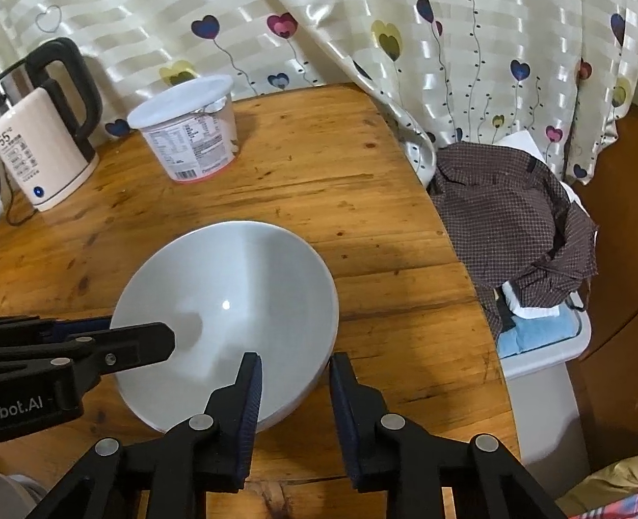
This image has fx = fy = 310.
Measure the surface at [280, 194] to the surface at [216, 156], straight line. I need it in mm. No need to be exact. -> 87 mm
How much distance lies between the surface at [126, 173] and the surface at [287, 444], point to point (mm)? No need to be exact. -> 390 mm
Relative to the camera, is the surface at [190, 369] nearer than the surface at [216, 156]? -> yes
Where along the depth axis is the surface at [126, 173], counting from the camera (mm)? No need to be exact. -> 356 mm
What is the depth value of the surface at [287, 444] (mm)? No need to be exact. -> 143 mm
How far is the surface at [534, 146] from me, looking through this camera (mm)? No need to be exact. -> 559 mm
